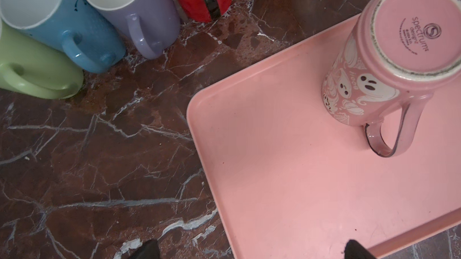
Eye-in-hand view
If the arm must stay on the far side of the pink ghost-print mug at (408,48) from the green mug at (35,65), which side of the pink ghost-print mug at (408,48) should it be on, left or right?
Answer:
Right.
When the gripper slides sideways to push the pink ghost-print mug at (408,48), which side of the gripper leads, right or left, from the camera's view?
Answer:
Right.
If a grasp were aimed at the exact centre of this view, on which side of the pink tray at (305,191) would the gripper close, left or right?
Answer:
Left.
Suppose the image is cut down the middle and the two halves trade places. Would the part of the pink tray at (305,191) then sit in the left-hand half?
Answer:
Yes.
